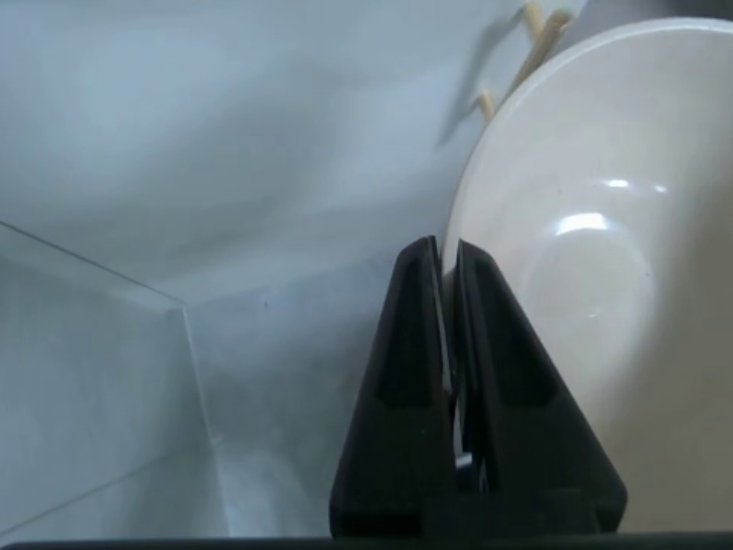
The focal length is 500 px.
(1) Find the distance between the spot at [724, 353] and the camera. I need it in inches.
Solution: 6.1
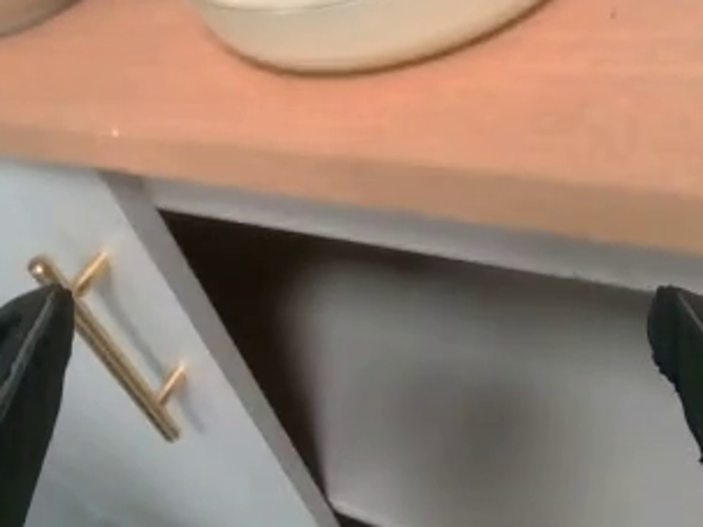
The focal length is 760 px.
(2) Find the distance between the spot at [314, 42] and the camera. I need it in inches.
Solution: 8.4
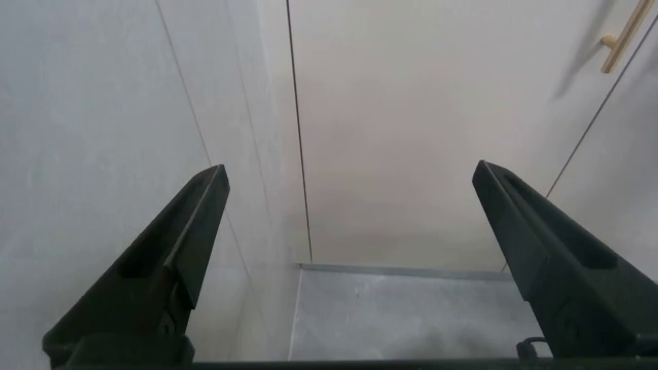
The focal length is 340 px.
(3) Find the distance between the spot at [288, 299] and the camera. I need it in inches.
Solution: 25.0
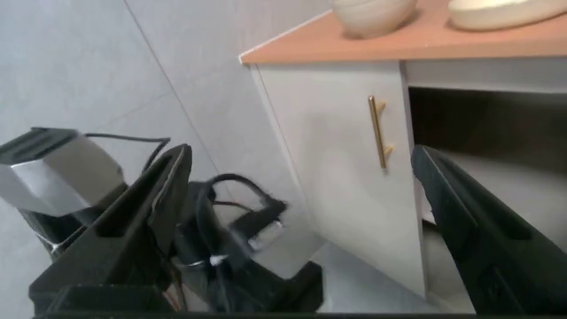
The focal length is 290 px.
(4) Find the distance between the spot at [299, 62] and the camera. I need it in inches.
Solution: 22.1
